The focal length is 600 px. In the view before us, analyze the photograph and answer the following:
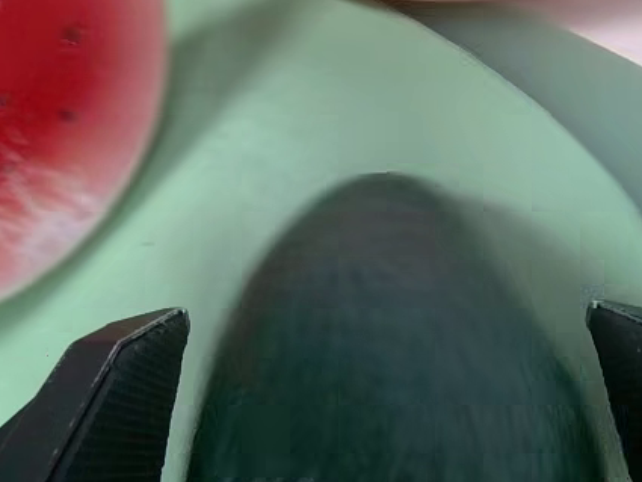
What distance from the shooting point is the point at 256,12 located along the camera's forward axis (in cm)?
17.5

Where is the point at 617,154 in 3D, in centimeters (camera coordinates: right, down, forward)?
(6.3, -1.8, 12.8)

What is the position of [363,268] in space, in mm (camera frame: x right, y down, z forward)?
(6, 4, 86)

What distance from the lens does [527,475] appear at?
0.205 feet

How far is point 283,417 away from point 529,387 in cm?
3.0

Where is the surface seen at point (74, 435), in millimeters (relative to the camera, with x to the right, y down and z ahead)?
(-26, 21, 62)

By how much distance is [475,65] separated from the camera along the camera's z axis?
145 mm

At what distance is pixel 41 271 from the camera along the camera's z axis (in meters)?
0.15

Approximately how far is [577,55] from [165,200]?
106mm

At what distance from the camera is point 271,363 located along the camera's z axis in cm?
7.6

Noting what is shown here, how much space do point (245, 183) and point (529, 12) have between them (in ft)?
0.27

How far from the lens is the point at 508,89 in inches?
5.49

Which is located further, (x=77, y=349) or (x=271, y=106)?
(x=271, y=106)

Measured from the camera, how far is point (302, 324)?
7.9 cm

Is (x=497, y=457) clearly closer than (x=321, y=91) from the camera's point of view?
Yes

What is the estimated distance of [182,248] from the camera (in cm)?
14.7

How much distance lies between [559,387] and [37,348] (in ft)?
0.40

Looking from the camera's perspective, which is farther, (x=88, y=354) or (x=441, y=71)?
(x=441, y=71)

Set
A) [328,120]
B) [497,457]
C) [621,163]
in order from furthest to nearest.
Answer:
[328,120], [621,163], [497,457]

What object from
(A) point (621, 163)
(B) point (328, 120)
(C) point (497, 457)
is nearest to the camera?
(C) point (497, 457)

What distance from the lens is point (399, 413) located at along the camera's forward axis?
6.6 cm

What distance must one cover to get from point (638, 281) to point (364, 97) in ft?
0.25
